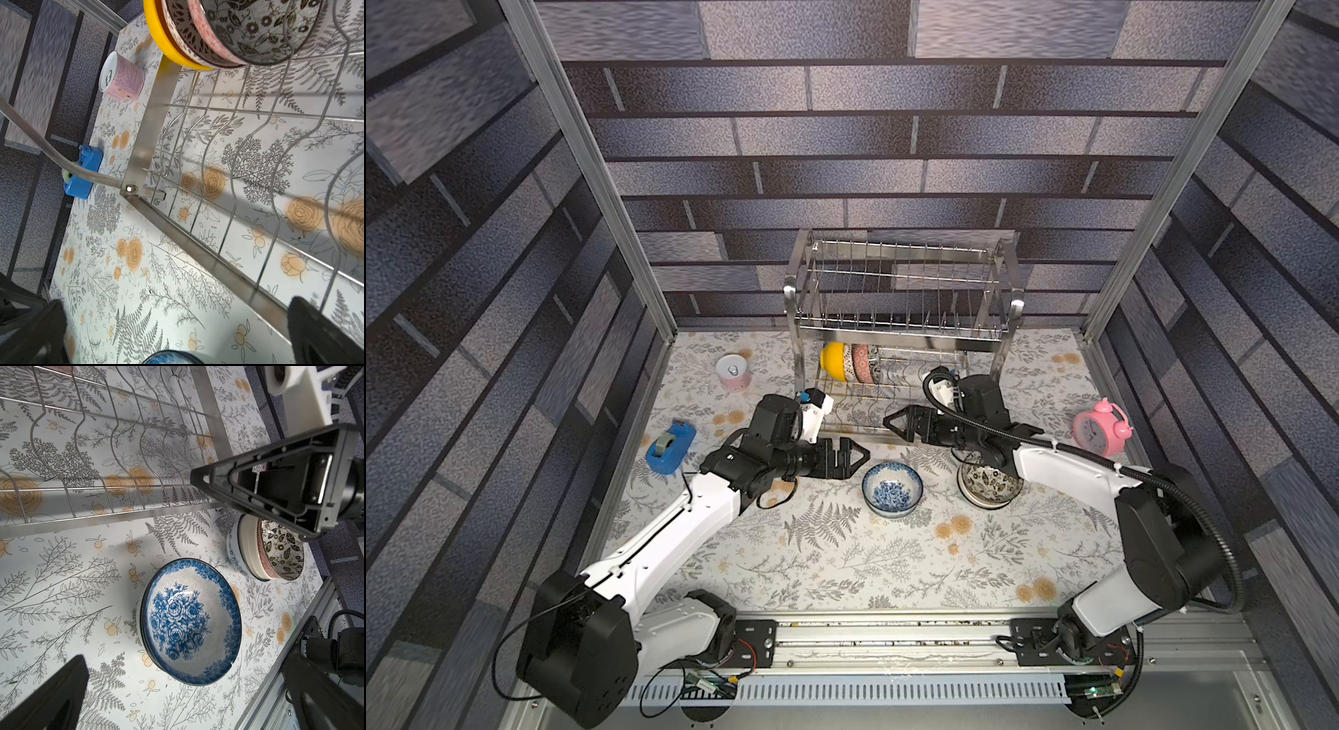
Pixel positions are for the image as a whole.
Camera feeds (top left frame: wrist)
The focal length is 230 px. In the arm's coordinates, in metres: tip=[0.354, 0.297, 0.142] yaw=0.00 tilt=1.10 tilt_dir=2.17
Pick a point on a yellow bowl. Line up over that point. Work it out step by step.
Yellow bowl: at (157, 35)
Spot straight below the gripper: (297, 296)
Error right in the image ~ -0.044 m
Error up in the image ~ 0.207 m
Image right, in the arm's axes = (cos(yaw), sin(yaw)) = (cos(0.00), sin(0.00)) = (1.000, 0.000)
Image up, in the arm's axes = (-sin(yaw), cos(yaw)) = (0.000, 1.000)
Move = error right * image right + error up * image up = -0.044 * (1.000, 0.000) + 0.207 * (0.000, 1.000) = (-0.044, 0.207) m
Target = tip + move = (0.354, 0.297) + (-0.044, 0.207) = (0.310, 0.504) m
Distance to move = sqrt((-0.044)**2 + 0.207**2) = 0.212 m
Lined up before the move (within 0.02 m)? 0.212 >= 0.02, so no
